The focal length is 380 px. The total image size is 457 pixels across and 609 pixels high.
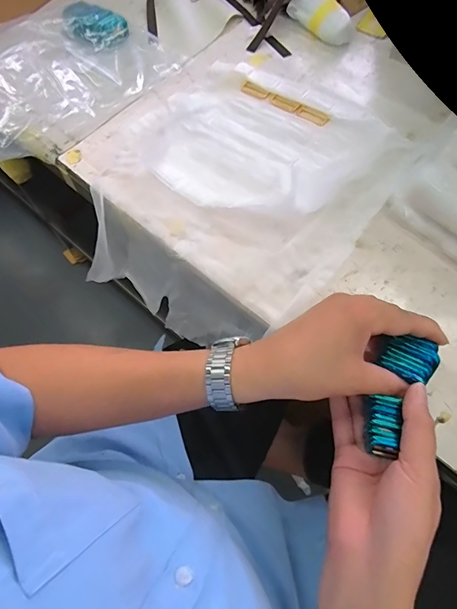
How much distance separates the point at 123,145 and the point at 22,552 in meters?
0.470

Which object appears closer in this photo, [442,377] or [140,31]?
[442,377]

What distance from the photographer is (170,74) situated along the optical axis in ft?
1.877

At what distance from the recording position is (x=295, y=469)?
652mm

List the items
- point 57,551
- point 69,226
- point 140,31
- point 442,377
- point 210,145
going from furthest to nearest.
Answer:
1. point 69,226
2. point 140,31
3. point 210,145
4. point 442,377
5. point 57,551

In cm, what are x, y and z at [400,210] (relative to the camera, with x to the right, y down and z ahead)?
(20.0, -11.0, 43.8)

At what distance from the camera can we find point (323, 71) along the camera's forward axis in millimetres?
569

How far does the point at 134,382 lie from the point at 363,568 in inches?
8.21

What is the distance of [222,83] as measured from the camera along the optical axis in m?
0.540

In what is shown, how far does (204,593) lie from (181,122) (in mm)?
501

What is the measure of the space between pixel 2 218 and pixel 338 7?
1685 millimetres

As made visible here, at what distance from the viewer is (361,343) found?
299mm

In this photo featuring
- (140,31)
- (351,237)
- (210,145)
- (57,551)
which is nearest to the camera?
(57,551)

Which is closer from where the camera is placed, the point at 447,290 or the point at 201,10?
the point at 447,290

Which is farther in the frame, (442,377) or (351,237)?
(351,237)

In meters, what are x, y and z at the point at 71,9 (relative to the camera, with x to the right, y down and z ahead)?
(-0.252, -0.473, 0.607)

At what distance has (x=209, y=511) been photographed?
12.52 inches

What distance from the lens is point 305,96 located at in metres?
0.522

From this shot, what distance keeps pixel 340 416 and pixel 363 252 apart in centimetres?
19.2

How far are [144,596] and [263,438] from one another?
33.6 cm

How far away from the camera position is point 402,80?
0.553 meters

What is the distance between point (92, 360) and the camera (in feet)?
1.080

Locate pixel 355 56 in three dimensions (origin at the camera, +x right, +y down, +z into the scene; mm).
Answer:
(199, -388, 584)
